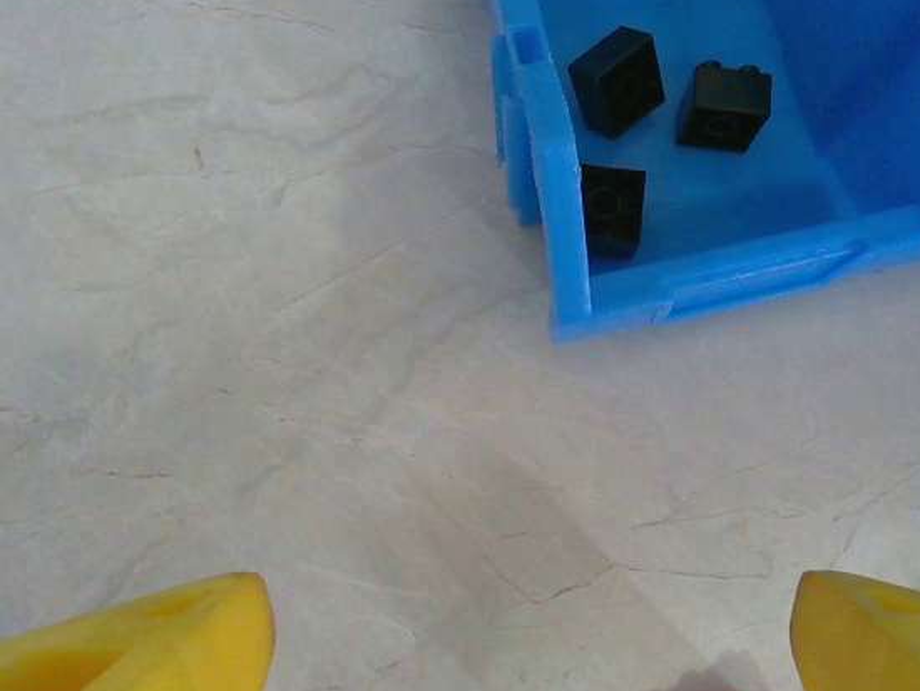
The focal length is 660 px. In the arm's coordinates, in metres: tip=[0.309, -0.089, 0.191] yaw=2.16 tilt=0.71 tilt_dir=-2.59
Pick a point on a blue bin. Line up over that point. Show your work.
Blue bin: pixel (909, 144)
Where the gripper would land: (515, 559)
Gap right in the image: about 0.143 m
Gap up in the image: about 0.144 m
Image right, in the arm's axes = (cos(yaw), sin(yaw)) = (cos(2.16), sin(2.16)) = (-0.556, 0.831)
Image up, in the arm's axes = (-sin(yaw), cos(yaw)) = (-0.831, -0.556)
Move = gap right * image right + gap up * image up = 0.143 * (-0.556, 0.831) + 0.144 * (-0.831, -0.556) = (-0.199, 0.039) m
New position = tip + move = (0.309, -0.089) + (-0.199, 0.039) = (0.110, -0.050) m
Length of the move = sqrt((-0.199)^2 + 0.039^2) = 0.203 m
Lined up to begin with (within 0.02 m)? 0.203 >= 0.02, so no
